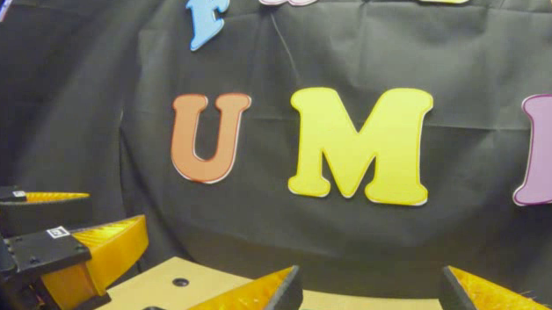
Of the surface at (x=490, y=256) and the surface at (x=214, y=76), the one sitting further away is the surface at (x=214, y=76).
The surface at (x=427, y=260) is at a depth of 59.2 cm.
The straight-line distance between the surface at (x=417, y=191) and the surface at (x=214, y=76) is 72.5 cm.
